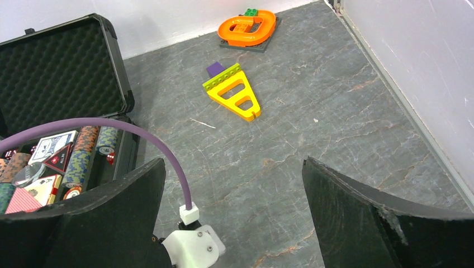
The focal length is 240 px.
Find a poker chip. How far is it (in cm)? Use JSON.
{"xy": [105, 145], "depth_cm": 46.4}
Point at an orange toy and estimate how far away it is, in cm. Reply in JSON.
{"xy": [234, 29], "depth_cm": 62.4}
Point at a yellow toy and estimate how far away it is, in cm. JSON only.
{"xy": [232, 77], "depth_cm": 54.6}
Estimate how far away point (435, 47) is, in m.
0.387
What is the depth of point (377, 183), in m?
0.376
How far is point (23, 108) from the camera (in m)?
0.556
